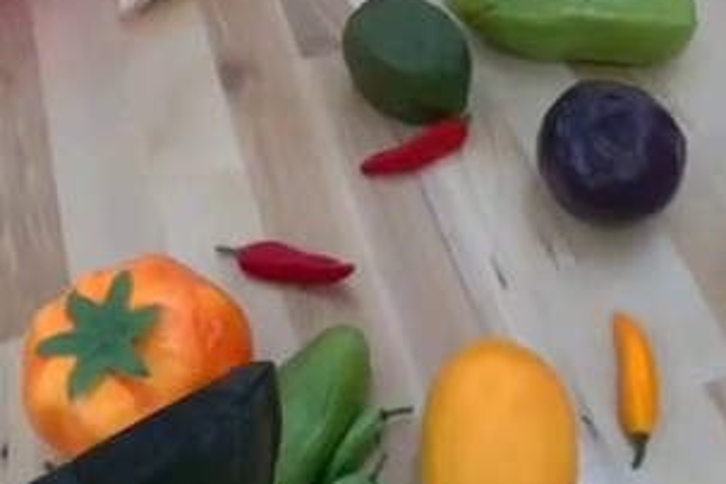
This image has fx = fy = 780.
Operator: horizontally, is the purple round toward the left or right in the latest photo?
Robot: right
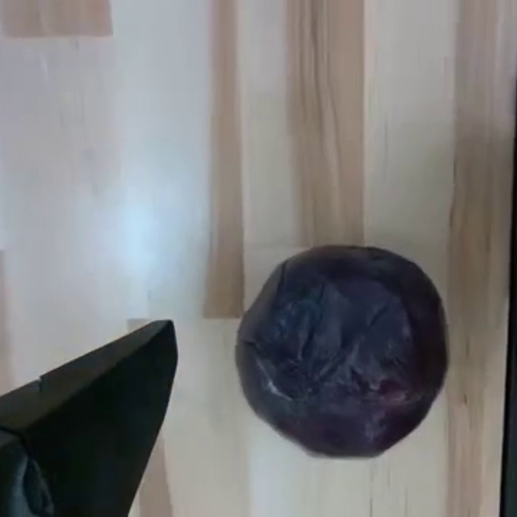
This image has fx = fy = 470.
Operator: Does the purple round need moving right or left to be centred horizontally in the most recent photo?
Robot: left
